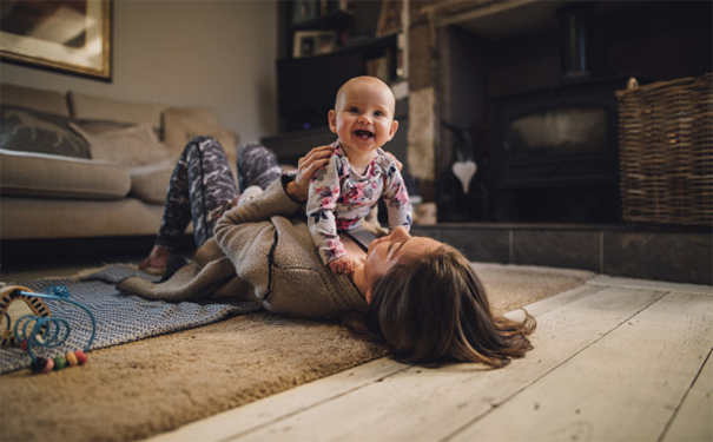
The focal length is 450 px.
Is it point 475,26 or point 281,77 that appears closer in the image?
point 475,26

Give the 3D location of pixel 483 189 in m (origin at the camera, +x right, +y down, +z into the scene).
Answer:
(0.73, -0.18, 2.59)

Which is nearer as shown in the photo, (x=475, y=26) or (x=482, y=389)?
(x=482, y=389)

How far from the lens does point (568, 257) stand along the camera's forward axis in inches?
73.4

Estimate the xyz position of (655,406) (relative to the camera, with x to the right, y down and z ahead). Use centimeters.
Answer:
(39, 24, 58)

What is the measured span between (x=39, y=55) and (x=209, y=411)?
301cm

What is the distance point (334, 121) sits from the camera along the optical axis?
109 centimetres

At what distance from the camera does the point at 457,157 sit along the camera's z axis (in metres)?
2.64

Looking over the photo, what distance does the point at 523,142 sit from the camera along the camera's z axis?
8.01 ft

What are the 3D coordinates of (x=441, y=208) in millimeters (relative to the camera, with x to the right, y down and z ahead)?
(493, -75, 2633)

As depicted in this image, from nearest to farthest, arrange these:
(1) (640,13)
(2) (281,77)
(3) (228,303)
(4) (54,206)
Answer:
(3) (228,303)
(4) (54,206)
(1) (640,13)
(2) (281,77)

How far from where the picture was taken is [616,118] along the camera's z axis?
2.11 meters

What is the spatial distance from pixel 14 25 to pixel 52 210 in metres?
1.39

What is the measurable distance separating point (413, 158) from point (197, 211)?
170cm

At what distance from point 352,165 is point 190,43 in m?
2.99

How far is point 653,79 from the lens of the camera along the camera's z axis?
92.4 inches

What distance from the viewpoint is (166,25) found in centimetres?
331

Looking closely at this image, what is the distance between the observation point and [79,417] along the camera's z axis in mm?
519

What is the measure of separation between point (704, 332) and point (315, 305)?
807mm

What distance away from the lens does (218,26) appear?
3.64 m

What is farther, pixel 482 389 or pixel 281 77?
pixel 281 77

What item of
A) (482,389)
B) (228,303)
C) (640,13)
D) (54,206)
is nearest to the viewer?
(482,389)

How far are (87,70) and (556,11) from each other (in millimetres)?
2853
